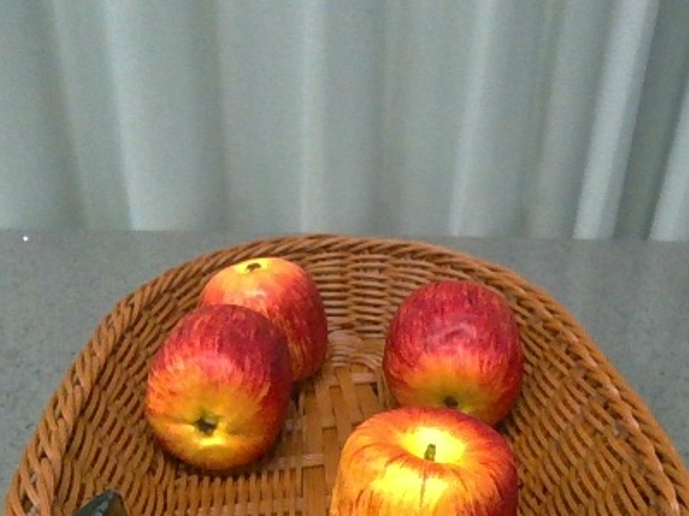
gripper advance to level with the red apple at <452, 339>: 20 cm
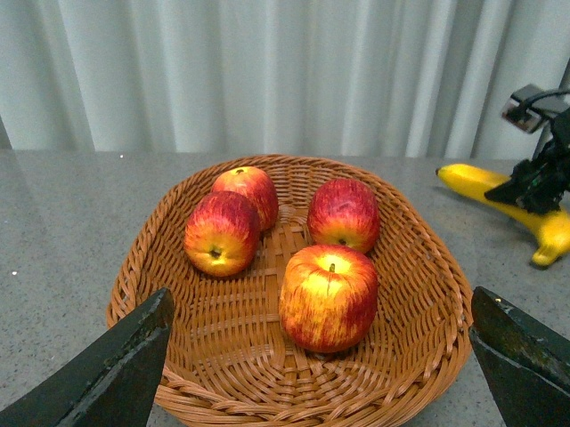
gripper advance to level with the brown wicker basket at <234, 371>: 8 cm
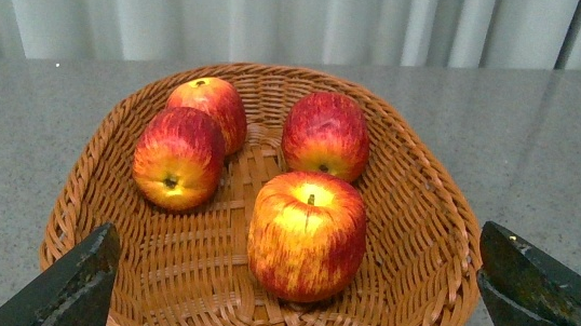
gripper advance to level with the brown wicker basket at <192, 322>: 8 cm
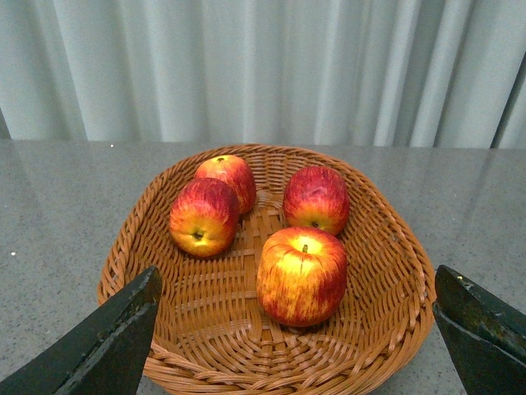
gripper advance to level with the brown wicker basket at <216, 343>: 8 cm
